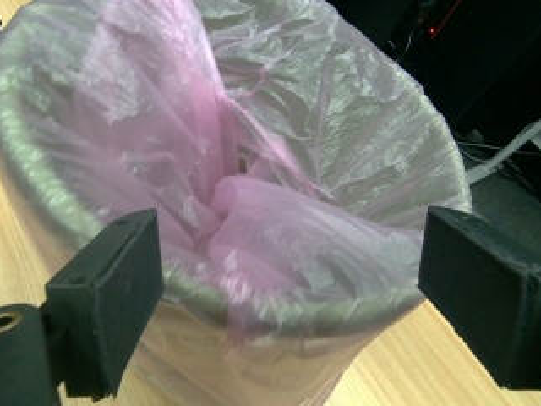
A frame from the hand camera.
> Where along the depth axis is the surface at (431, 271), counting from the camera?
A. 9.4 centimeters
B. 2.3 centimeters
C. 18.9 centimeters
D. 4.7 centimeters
A
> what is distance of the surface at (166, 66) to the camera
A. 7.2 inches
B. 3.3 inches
A
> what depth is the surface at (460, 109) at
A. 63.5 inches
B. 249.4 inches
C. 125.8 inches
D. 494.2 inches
A
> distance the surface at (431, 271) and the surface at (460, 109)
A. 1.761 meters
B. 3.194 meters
A
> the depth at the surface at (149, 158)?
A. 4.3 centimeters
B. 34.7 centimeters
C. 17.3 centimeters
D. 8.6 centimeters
C
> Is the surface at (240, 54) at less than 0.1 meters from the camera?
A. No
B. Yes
A
